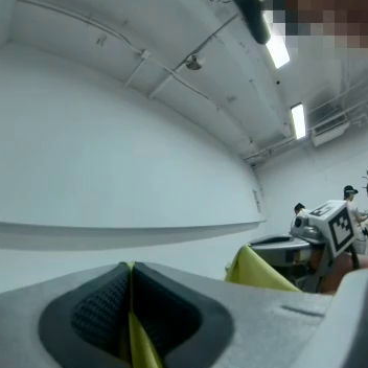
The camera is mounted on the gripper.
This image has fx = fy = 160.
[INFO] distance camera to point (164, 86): 6 feet.
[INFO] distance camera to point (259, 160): 14 feet.
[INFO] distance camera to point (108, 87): 4 feet.
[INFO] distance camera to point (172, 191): 5 feet.
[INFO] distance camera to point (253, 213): 11 feet.
